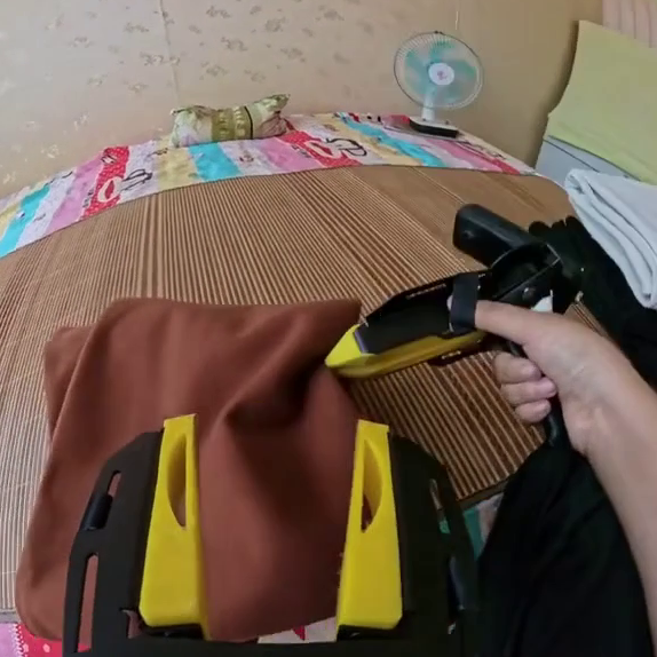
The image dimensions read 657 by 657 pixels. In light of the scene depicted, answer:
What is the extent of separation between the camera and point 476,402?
1.175ft

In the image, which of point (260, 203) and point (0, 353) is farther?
point (260, 203)

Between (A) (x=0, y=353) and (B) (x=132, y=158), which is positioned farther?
(B) (x=132, y=158)

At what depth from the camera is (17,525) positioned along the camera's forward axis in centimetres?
20.1

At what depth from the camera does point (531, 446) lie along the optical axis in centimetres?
31.6

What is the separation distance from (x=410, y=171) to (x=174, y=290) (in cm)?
77.9

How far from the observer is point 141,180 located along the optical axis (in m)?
0.90

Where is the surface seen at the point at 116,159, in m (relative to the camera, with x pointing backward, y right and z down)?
(-1.147, -0.852, -0.803)

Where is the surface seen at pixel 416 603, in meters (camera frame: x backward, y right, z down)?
(-0.053, 0.023, 0.059)

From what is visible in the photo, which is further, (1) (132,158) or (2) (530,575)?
(1) (132,158)

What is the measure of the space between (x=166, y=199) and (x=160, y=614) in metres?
0.90

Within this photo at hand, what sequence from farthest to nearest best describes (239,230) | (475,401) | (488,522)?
(239,230) > (475,401) > (488,522)

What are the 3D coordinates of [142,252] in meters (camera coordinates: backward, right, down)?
(-0.569, -0.350, -0.168)

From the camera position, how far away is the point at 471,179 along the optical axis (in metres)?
0.95

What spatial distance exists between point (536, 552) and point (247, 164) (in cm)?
109.6

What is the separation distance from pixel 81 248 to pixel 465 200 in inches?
36.44

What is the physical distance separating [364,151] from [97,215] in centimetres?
84.3

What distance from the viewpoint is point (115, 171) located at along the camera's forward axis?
1.03 metres

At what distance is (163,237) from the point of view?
0.60m

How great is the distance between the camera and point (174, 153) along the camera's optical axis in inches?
42.78

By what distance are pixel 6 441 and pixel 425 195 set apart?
97.5cm

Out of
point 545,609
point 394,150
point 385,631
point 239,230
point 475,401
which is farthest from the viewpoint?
point 394,150

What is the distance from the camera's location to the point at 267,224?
633 millimetres
